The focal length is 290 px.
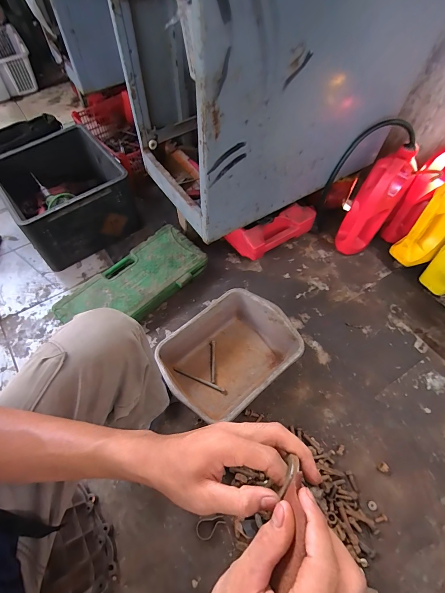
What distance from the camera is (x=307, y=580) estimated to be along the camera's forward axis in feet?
0.490

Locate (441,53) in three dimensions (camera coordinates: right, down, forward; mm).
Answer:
(588, -642, 936)

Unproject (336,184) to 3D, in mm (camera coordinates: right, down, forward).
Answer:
(373, -357, 1064)

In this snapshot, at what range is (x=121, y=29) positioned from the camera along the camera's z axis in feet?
2.340

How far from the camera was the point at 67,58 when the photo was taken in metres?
1.277

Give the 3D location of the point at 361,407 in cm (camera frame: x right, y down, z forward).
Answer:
(36.8, 30.9, 76.7)

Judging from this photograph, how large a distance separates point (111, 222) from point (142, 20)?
507 mm

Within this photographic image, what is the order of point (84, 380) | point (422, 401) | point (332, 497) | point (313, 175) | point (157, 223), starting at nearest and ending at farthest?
point (84, 380) → point (332, 497) → point (422, 401) → point (313, 175) → point (157, 223)

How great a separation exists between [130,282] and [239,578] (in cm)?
82.4

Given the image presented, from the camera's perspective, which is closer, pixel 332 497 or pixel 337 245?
pixel 332 497

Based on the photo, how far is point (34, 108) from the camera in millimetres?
1593

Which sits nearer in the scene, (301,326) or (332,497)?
(332,497)

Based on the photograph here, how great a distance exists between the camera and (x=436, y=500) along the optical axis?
0.646 m

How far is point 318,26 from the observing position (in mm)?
597

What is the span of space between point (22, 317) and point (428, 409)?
1.226m

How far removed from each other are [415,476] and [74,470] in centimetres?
79.1

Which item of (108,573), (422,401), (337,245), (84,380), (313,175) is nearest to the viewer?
(84,380)

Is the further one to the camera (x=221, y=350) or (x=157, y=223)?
(x=157, y=223)

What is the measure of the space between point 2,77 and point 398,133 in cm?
178.2

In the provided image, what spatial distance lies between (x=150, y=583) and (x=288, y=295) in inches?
32.82

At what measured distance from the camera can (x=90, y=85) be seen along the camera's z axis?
135.0 centimetres

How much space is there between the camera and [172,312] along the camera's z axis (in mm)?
920

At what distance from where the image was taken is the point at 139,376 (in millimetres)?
388
